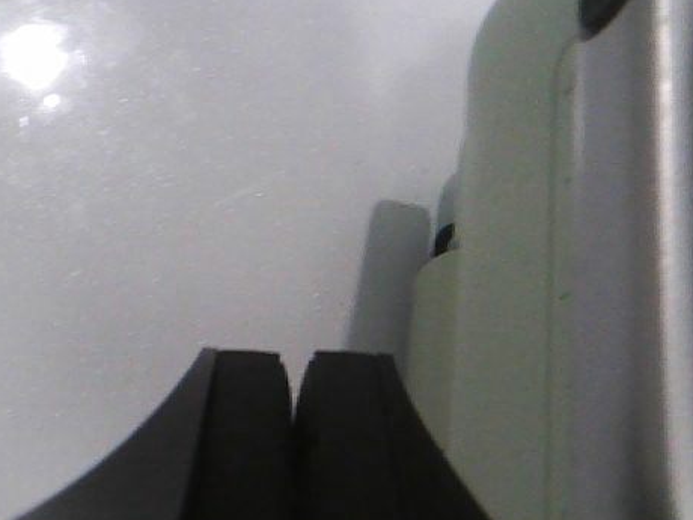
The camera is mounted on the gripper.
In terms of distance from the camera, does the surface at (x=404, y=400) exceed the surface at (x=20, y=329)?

nope

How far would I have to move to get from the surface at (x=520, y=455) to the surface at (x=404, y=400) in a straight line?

About 12.7 centimetres apart.

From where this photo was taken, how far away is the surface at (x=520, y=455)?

Maybe 21.7 centimetres.

